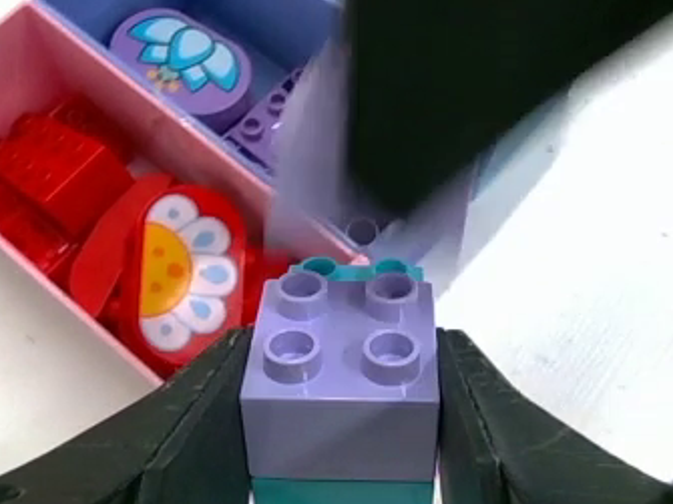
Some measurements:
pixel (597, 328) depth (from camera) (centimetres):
32.3
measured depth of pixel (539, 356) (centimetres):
31.8
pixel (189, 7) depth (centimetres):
37.2
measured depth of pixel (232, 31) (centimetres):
37.0
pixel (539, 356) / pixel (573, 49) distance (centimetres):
23.4
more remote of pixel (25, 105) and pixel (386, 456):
pixel (25, 105)
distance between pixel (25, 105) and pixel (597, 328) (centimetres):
25.4
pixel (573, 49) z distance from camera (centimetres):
10.2
